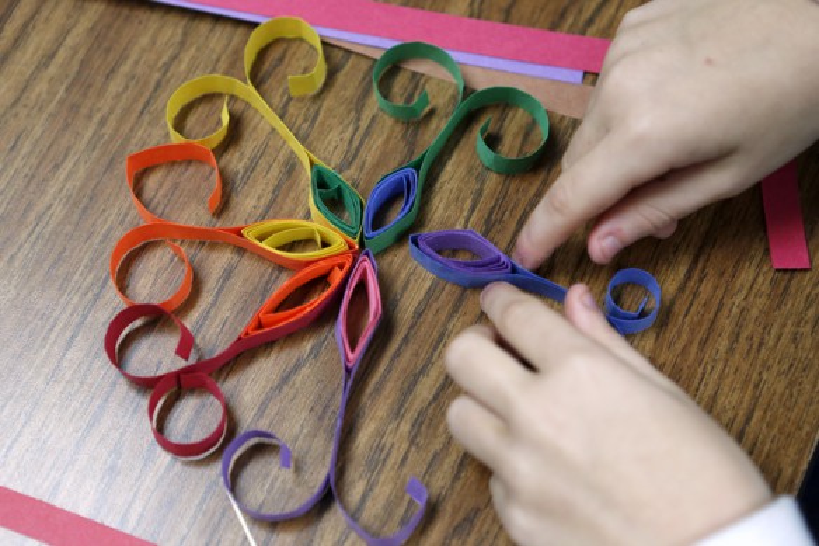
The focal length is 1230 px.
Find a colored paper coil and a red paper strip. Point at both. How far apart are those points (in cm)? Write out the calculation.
Colored paper coil: pixel (522, 277), depth ≈ 40.8 cm
Red paper strip: pixel (784, 219), depth ≈ 41.6 cm
Offset in the image plane ≈ 9.2 cm
Depth offset = 41.6 - 40.8 = 0.8 cm
Total distance = √(offset in the image plane² + depth offset²) = √(9.2² + 0.8²) = 9.2 cm
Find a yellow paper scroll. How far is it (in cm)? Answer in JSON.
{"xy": [298, 87], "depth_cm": 44.0}
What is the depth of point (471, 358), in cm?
36.5
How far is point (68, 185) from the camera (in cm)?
43.2
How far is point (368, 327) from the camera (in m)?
0.401
